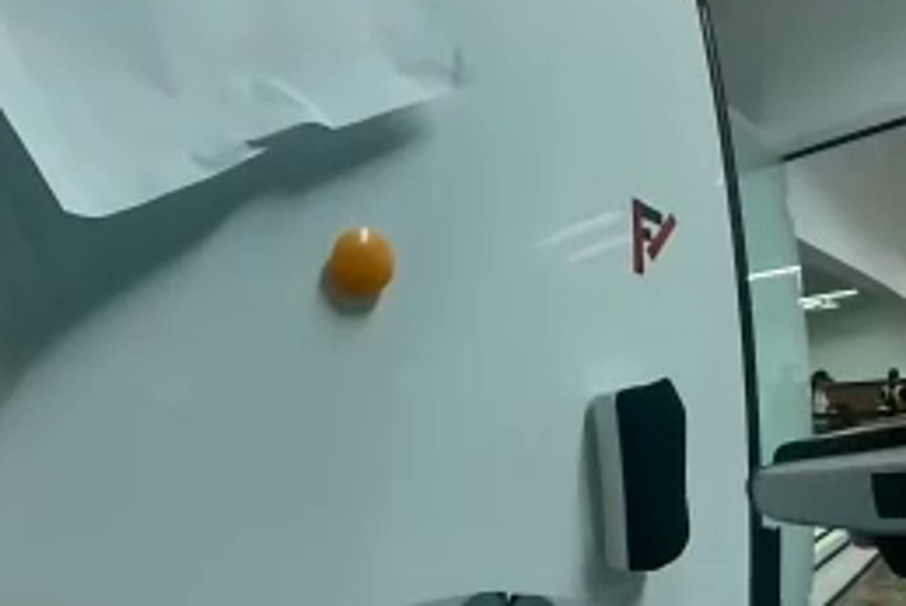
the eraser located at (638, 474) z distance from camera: 30 centimeters
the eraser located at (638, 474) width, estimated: 6 centimeters
